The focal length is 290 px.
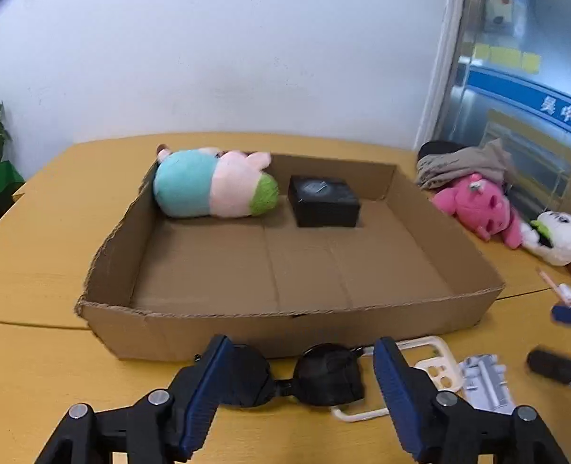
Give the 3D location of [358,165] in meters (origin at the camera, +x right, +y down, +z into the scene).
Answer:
(0.135, -0.126, 0.522)

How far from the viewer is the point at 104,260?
0.238m

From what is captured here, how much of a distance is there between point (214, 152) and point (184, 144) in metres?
0.429

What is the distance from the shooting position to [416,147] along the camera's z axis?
3.443 ft

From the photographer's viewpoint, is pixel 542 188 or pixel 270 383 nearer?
pixel 270 383

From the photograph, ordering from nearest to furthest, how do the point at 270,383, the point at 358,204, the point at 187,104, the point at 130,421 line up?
the point at 130,421, the point at 270,383, the point at 358,204, the point at 187,104

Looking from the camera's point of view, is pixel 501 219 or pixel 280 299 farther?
pixel 501 219

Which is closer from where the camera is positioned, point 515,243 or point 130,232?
point 130,232

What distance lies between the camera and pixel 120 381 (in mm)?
212

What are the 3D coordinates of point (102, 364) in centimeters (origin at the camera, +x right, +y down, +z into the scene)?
(-18.4, 12.4, 22.2)

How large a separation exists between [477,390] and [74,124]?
4.005 feet

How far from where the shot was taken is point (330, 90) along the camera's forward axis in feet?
2.924

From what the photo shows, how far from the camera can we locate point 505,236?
1.697 feet

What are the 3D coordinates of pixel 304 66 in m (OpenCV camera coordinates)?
(0.054, -0.540, 0.831)

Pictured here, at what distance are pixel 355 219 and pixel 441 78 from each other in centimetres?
86.5

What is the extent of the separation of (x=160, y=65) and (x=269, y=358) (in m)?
0.897

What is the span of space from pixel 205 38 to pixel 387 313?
0.900m

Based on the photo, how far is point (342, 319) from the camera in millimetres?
220

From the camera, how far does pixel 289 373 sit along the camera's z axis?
9.63 inches

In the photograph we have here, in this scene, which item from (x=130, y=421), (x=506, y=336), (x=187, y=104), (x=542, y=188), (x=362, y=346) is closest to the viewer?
(x=130, y=421)

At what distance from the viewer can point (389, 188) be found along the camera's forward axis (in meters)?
0.555

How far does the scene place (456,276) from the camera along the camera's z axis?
358 millimetres

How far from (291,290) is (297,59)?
2.597 ft
